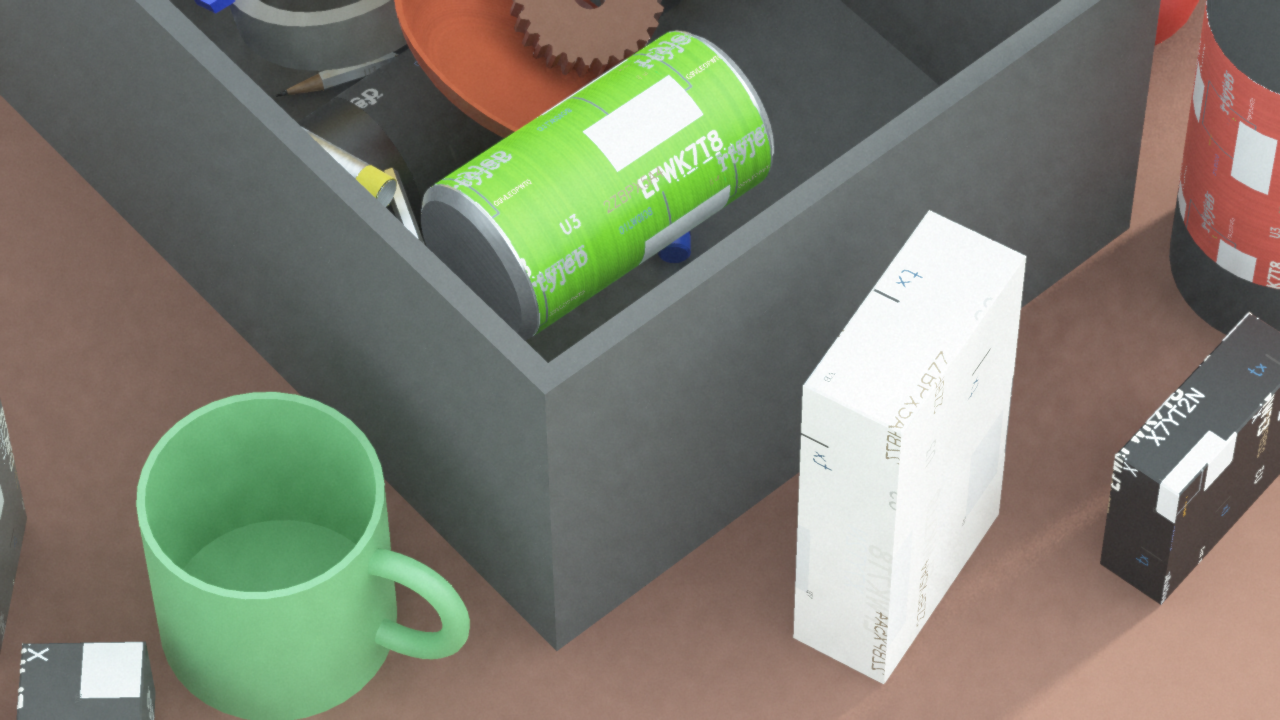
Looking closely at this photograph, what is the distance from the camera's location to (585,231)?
1606 millimetres

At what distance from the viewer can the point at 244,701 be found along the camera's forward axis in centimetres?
164.0

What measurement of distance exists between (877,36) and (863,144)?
25.0 cm

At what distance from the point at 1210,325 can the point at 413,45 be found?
33.5 centimetres

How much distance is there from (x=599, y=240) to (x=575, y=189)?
0.068 ft

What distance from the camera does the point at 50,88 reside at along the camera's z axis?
1765 millimetres

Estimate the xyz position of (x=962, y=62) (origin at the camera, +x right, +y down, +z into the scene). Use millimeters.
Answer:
(130, -120, 1789)

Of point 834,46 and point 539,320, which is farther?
point 834,46

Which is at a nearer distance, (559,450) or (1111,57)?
(559,450)

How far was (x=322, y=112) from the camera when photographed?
174.1 cm

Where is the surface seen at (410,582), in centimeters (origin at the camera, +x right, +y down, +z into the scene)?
(-8.3, 8.0, 159.9)

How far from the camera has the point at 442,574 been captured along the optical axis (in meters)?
1.687

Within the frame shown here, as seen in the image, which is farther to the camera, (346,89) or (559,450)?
(346,89)

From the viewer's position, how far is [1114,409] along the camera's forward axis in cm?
172.7

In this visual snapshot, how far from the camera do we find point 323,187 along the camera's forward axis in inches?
62.37

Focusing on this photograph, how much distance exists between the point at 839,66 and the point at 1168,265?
162 mm

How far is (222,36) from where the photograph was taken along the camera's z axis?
1834mm
